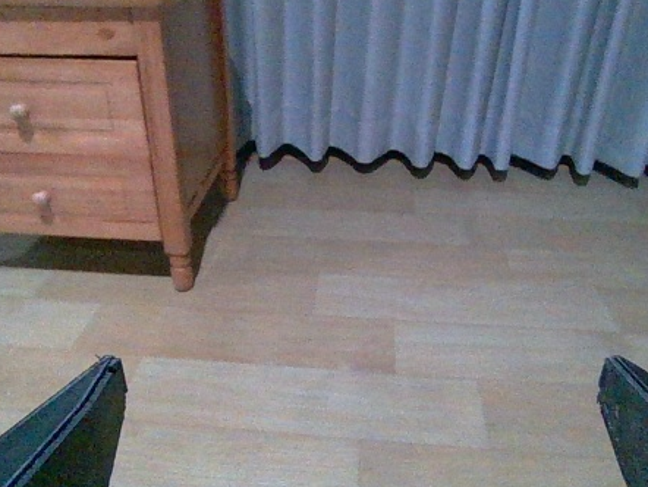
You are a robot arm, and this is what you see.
Taking depth into account, the point at (600, 140) and the point at (617, 198) are 154 mm apart.
The point at (93, 423) sits 86 mm from the camera.
The depth of the point at (233, 216) is 1249 mm.
Seen from the camera, of the point at (15, 304) and the point at (600, 140) the further one is the point at (600, 140).
